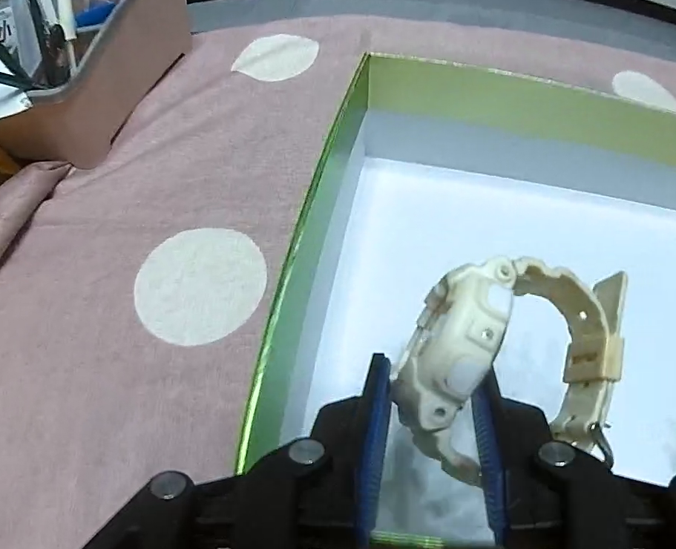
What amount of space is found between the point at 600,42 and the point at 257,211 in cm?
151.7

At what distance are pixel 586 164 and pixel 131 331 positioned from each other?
0.262 m

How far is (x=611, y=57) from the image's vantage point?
13.39 inches

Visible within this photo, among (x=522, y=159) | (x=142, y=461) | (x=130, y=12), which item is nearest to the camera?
(x=142, y=461)

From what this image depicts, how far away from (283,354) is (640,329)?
17.8 centimetres

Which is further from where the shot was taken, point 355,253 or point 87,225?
point 87,225

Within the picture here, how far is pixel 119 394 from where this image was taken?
0.638ft

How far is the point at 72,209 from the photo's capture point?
0.844 ft

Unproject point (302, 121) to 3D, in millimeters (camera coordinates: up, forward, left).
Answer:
(100, 289, 26)

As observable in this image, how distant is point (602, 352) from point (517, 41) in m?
0.341

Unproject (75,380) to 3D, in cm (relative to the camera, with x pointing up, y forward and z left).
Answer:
(-5.3, 19.8, 13.4)

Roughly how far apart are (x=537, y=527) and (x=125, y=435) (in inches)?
7.15

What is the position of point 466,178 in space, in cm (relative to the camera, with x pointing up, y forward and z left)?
(5.6, 25.3, -7.4)

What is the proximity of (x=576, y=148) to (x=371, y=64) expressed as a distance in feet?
0.401

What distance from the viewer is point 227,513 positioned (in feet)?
0.241

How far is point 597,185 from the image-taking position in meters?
0.237

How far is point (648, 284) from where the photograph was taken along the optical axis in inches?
8.22

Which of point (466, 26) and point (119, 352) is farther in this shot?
point (466, 26)

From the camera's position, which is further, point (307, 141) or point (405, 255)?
point (307, 141)

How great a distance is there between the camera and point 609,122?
20.0 centimetres

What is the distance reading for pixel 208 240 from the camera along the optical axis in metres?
0.240

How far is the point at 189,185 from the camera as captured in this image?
0.263 m

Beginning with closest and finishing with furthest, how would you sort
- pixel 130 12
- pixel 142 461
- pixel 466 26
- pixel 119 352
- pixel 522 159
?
pixel 142 461
pixel 119 352
pixel 522 159
pixel 130 12
pixel 466 26
